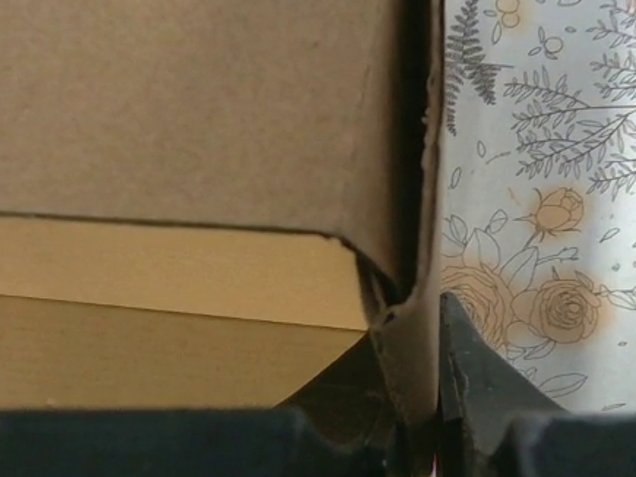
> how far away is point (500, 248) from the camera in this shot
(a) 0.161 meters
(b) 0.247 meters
b
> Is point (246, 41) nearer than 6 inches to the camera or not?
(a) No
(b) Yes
b
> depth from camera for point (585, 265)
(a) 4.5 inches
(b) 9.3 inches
b
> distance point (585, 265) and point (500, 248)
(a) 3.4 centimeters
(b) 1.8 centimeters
a
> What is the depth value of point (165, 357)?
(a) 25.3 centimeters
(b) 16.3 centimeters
a
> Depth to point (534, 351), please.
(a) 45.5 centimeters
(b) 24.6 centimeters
b
